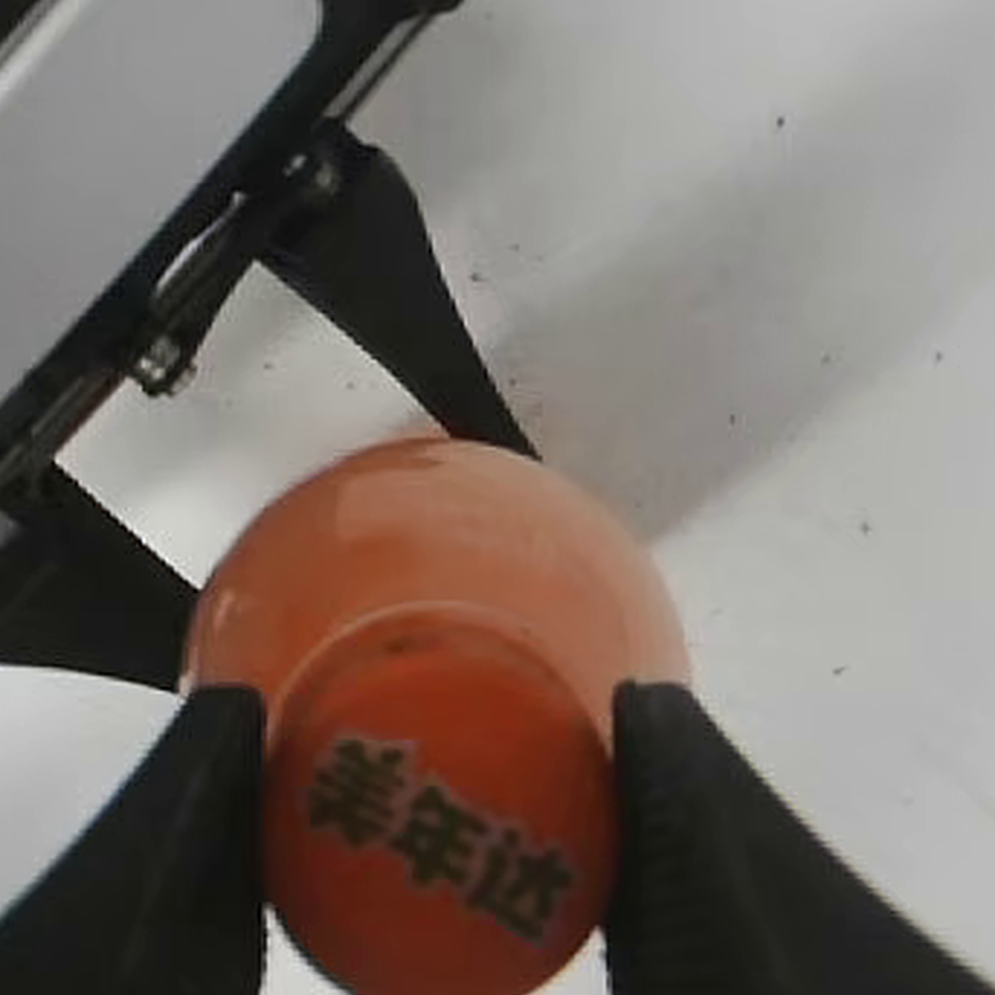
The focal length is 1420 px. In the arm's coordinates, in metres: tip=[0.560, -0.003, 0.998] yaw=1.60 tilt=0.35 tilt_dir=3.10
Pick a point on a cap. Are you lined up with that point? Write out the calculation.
Cap: pixel (436, 842)
Spot straight below the gripper: (441, 799)
Gap right in the image: about -0.001 m
Gap up in the image: about 0.000 m
Image right, in the arm's axes = (cos(yaw), sin(yaw)) = (cos(1.60), sin(1.60)) = (-0.029, 1.000)
Image up, in the arm's axes = (-sin(yaw), cos(yaw)) = (-1.000, -0.029)
Move = gap right * image right + gap up * image up = -0.001 * (-0.029, 1.000) + 0.000 * (-1.000, -0.029) = (0.000, -0.001) m
Goal = tip + move = (0.560, -0.003) + (0.000, -0.001) = (0.560, -0.004) m
Length of the move = sqrt(0.000^2 + (-0.001)^2) = 0.001 m
Lined up (within 0.02 m)? 0.001 < 0.02, so yes
